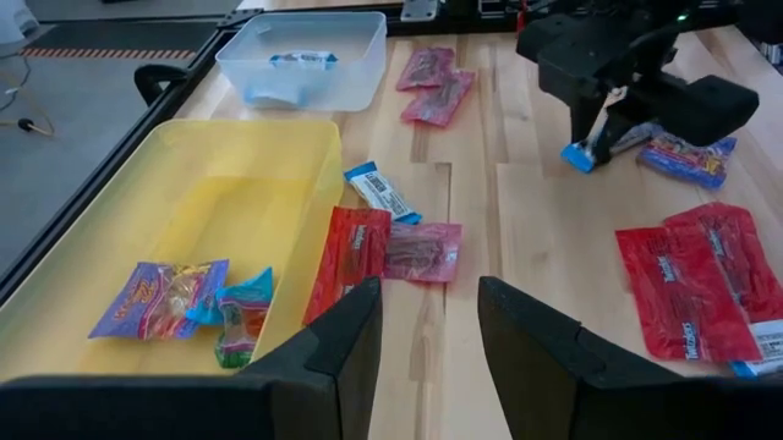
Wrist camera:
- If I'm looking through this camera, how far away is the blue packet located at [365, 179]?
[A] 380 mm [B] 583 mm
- A
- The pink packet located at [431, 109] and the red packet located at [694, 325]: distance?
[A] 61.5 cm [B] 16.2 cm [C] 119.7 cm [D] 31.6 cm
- D
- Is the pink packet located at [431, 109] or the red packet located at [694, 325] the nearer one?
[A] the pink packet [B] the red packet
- B
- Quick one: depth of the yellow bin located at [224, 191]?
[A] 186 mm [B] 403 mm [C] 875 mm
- B
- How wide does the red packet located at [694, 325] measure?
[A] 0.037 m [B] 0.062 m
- B
